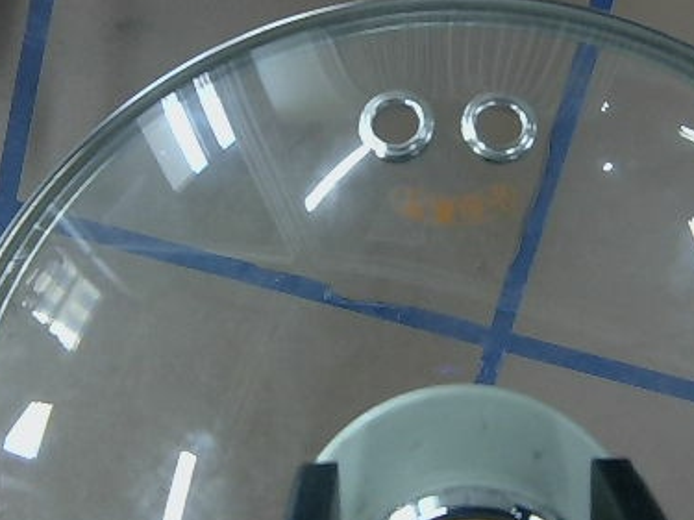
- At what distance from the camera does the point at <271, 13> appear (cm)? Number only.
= 37.1
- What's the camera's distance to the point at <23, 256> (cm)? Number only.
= 20.3
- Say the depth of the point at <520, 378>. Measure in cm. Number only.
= 40.1
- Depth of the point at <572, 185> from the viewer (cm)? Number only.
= 32.8
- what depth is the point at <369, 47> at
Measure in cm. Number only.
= 20.4
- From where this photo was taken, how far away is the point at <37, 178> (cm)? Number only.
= 39.8
